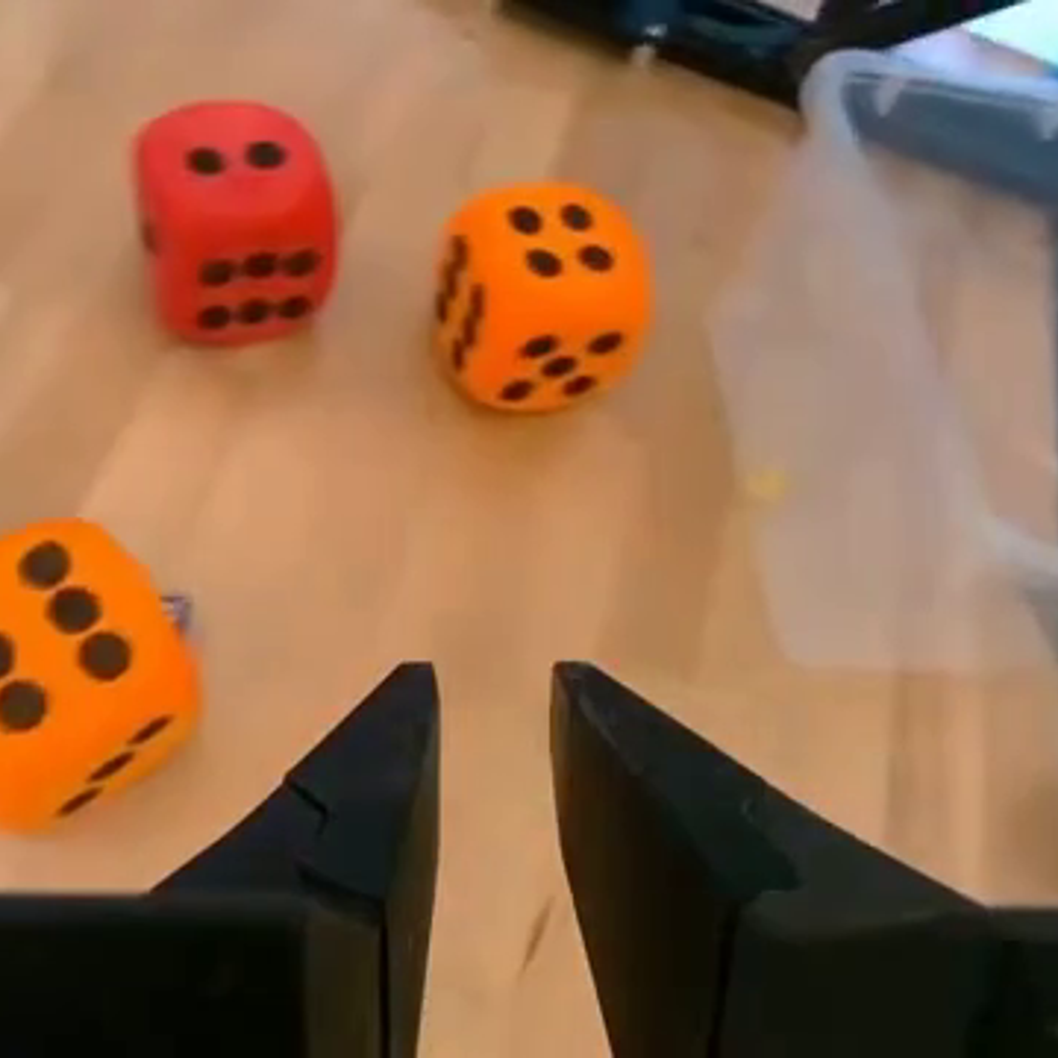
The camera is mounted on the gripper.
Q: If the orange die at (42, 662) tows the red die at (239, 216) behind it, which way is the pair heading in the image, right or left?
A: left
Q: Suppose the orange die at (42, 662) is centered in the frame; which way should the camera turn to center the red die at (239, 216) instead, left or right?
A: right
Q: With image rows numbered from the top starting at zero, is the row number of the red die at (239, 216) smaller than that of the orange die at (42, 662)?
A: yes
